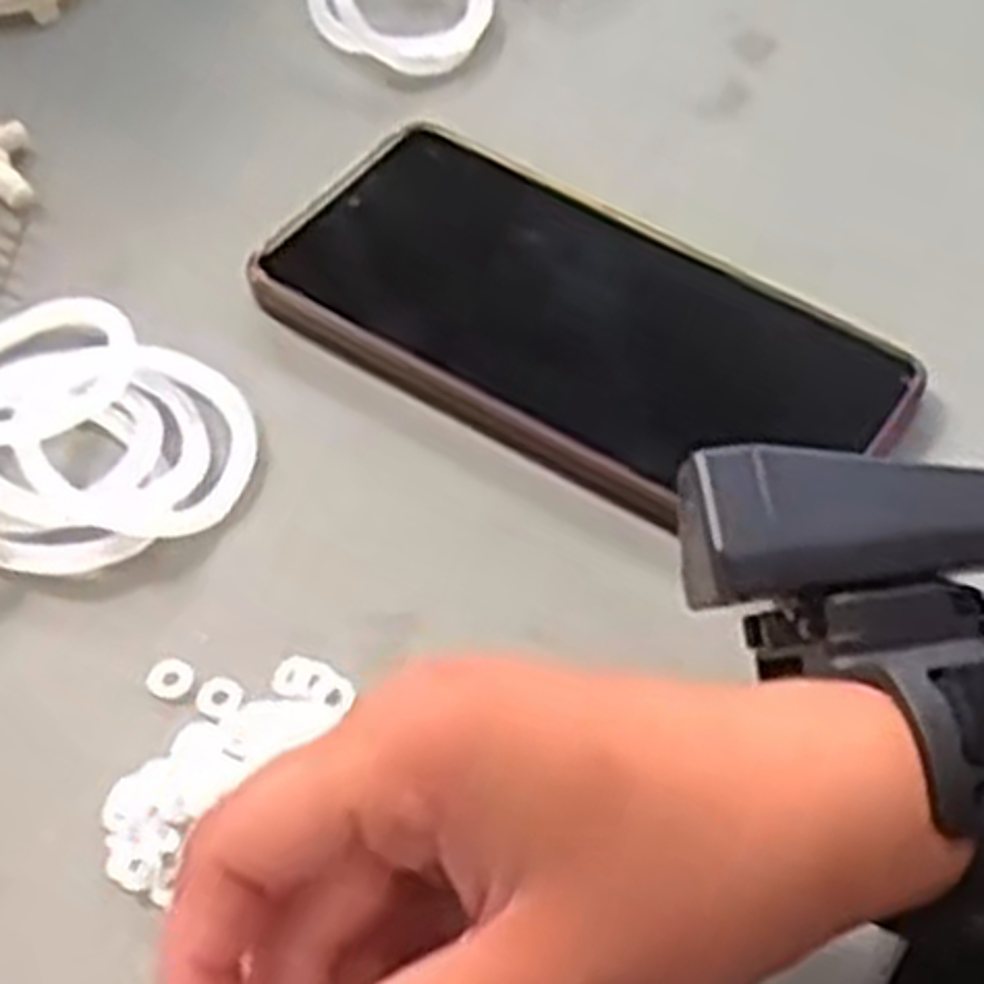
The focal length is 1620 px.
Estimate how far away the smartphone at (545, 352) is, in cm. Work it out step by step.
Opposite edges: (327, 191), (877, 451)
True size across the line of sight ≈ 16.0 cm
Size in the image = √((877 − 327)² + (451 − 191)²) = 608 px
Distance from the camera = focal length × true size / size in the image = 1620 × 16.0 / 608 = 42.6 cm
